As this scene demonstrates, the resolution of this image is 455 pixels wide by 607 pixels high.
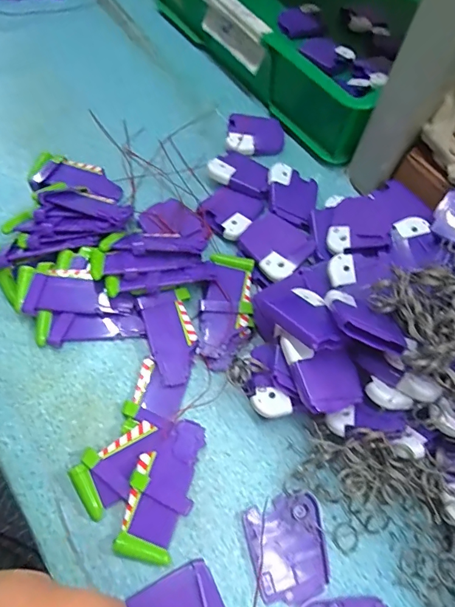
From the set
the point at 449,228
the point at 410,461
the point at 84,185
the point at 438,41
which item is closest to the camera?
the point at 410,461

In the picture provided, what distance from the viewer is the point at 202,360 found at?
0.34 meters

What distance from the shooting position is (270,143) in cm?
44.9

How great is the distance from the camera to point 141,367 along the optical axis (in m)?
0.34

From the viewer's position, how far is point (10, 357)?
0.33 m

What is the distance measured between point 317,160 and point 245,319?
210 mm

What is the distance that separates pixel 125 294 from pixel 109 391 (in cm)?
7.9

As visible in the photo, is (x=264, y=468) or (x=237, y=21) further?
(x=237, y=21)

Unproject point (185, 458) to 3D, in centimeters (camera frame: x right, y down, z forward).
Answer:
(-2.9, 10.6, 29.3)

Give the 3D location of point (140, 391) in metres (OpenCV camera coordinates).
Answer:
(-0.066, 0.067, 0.324)

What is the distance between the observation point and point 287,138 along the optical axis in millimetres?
453

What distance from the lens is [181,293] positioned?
14.06 inches

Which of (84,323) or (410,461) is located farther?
(84,323)

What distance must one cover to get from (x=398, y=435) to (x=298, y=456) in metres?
0.07

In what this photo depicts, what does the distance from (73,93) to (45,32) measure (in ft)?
0.39

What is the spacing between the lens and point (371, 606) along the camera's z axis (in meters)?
0.28

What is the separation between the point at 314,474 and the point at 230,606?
0.10 metres

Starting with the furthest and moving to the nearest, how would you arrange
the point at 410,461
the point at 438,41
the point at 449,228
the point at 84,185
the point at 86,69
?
the point at 86,69 > the point at 84,185 > the point at 449,228 > the point at 438,41 > the point at 410,461

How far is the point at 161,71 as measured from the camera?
1.585 ft

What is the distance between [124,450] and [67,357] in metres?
0.09

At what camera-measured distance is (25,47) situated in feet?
1.63

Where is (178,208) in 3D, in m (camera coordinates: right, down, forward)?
(-0.046, -0.088, 0.398)

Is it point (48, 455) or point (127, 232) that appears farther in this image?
point (127, 232)
